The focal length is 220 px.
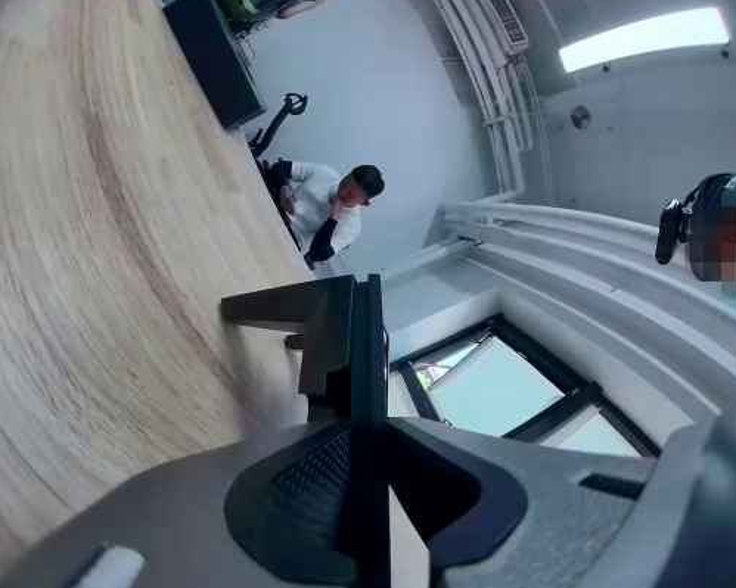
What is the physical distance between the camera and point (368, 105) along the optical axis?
73.80 inches

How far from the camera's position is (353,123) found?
6.312ft

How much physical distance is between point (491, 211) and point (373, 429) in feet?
6.159

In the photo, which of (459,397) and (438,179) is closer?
(459,397)

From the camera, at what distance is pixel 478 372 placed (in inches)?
59.01

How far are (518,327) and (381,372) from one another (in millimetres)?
1736

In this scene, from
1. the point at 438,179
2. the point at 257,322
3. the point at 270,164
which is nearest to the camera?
the point at 257,322

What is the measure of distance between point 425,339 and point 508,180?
6.306ft

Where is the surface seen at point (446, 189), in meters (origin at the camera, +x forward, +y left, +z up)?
(2.303, -0.858, 1.175)

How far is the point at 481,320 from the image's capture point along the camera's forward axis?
1614mm

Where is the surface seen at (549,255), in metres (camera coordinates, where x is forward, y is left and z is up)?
(1.144, -1.109, 0.254)

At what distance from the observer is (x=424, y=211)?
7.739ft

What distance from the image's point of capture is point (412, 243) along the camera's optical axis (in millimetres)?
2473

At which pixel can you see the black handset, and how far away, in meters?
(344,332), 0.113 meters

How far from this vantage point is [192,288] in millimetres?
117

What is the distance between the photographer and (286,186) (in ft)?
3.420

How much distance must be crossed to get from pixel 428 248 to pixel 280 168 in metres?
1.525

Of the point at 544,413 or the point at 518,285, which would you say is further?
the point at 518,285
